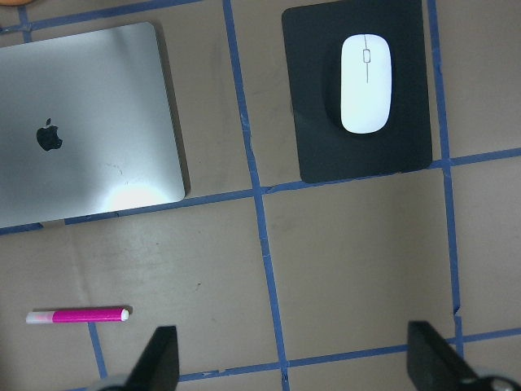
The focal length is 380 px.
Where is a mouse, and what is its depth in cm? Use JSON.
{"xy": [365, 84], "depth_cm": 43.4}
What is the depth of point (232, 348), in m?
0.511
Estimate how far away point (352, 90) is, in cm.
43.6
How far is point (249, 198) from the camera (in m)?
0.478
